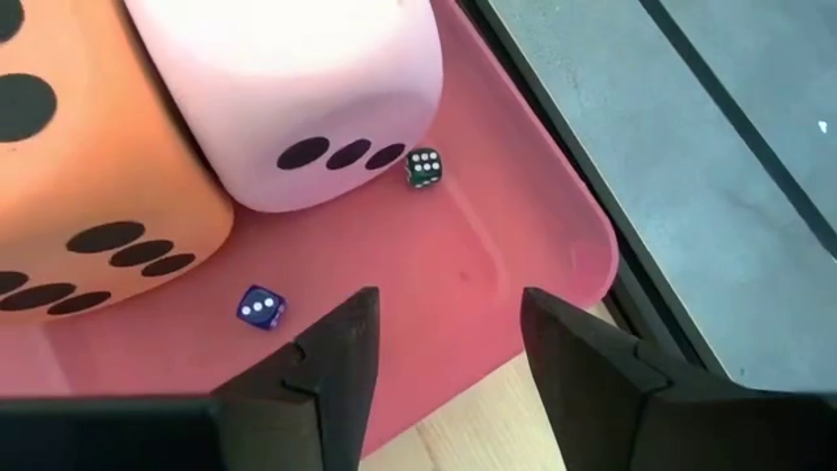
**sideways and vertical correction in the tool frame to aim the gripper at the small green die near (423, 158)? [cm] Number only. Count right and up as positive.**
-0.8, 2.1

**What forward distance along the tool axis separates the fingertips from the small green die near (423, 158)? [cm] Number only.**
9.4

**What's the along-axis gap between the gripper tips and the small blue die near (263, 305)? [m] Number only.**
0.048

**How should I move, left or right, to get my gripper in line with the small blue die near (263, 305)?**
left

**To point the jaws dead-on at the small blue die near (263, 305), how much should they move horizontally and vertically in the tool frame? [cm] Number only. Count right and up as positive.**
-7.0, -2.8

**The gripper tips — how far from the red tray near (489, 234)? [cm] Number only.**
8.9

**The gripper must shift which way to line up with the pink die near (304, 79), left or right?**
left

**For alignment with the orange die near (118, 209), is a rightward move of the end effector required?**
no

